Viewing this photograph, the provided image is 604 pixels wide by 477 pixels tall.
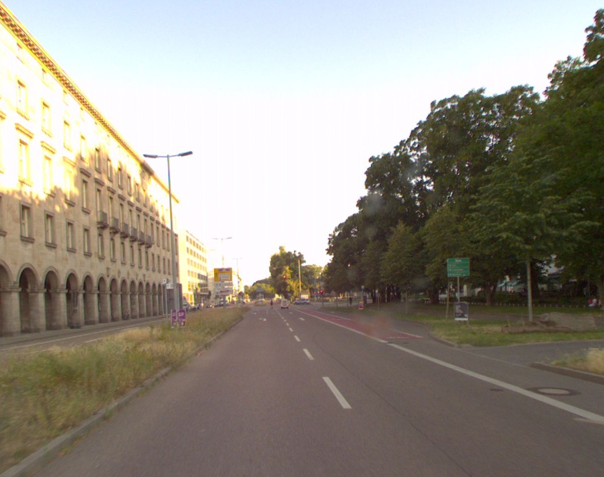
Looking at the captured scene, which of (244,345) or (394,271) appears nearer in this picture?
(244,345)

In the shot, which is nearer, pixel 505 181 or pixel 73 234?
pixel 505 181

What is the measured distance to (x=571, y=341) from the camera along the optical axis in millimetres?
16374

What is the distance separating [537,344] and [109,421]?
46.2 feet

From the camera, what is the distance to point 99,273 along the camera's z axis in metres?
44.8

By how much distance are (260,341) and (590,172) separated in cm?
1450

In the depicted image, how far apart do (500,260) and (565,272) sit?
928 centimetres

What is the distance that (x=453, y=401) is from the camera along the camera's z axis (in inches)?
291

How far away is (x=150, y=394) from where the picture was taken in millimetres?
7823

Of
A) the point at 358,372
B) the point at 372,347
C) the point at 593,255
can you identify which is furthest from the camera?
the point at 593,255

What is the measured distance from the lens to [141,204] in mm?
62689

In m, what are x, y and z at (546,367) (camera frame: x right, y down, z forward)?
(5.16, 2.76, 10.73)

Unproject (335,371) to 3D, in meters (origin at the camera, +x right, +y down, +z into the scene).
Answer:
(0.69, 2.91, 10.61)

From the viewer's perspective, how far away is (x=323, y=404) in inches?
282

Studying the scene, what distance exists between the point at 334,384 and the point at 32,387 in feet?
16.8

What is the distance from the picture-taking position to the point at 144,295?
61.2 metres

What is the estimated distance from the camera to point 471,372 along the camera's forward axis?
10440 millimetres

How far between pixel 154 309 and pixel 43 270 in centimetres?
3584

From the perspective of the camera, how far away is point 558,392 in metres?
8.14

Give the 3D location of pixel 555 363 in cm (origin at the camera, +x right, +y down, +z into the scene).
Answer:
(531, 267, 1069)

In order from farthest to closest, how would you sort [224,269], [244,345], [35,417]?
[224,269], [244,345], [35,417]

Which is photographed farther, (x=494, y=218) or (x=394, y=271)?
(x=394, y=271)

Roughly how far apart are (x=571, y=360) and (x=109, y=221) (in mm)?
46079
